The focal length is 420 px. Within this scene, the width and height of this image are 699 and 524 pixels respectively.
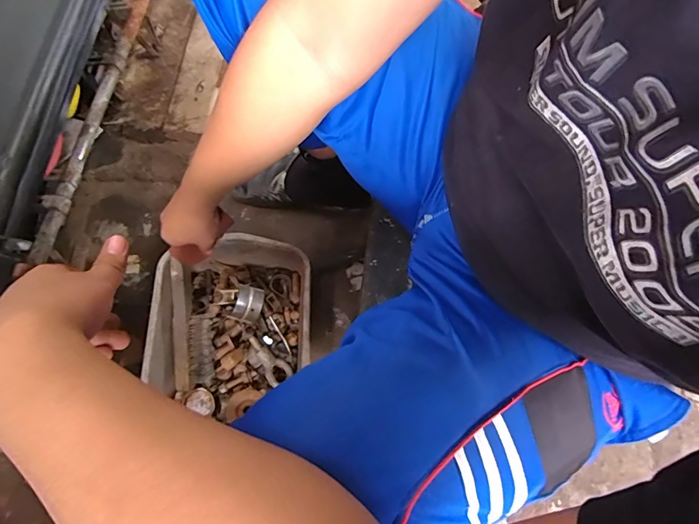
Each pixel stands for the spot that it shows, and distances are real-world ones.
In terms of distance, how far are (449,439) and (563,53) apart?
0.780 ft

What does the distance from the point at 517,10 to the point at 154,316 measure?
644 millimetres

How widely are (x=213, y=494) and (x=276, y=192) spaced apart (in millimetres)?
662

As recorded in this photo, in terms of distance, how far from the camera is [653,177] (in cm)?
20.1

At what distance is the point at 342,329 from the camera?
0.788 m

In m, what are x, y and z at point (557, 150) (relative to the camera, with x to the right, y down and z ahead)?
(0.129, -0.069, 0.260)

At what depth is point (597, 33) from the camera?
7.68 inches

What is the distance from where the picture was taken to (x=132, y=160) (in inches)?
34.07

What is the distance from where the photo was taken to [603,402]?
1.153 ft

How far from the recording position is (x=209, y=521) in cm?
17.9

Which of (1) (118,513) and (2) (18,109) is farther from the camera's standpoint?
(2) (18,109)

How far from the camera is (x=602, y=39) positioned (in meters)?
0.194

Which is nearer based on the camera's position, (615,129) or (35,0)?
(615,129)

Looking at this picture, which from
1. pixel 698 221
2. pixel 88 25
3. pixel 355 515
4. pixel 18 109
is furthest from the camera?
pixel 88 25

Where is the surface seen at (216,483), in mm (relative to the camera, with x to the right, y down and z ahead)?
(-61, 101, 191)

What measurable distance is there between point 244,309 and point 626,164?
0.623 metres

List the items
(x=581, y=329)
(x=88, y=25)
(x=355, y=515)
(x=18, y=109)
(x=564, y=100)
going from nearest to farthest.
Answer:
1. (x=355, y=515)
2. (x=564, y=100)
3. (x=581, y=329)
4. (x=18, y=109)
5. (x=88, y=25)

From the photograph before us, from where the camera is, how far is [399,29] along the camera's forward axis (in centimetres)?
32.7

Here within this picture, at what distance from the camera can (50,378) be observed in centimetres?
21.3

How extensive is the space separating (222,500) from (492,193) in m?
0.263

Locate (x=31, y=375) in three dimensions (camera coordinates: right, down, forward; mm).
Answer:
(-163, 58, 214)

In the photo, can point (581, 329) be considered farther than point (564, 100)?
Yes

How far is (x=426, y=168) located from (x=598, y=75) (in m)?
0.260
